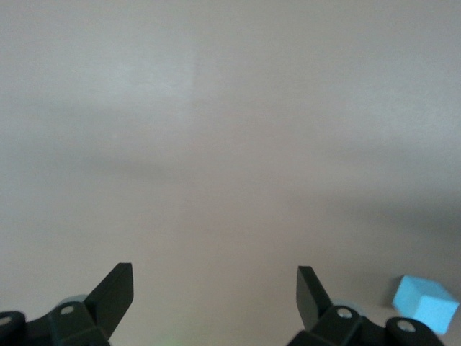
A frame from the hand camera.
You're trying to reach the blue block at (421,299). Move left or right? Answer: Easy: right.
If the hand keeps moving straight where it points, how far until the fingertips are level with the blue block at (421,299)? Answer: 26.1 centimetres ahead.
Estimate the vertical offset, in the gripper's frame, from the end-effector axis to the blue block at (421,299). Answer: The gripper should go 15.6 centimetres down.
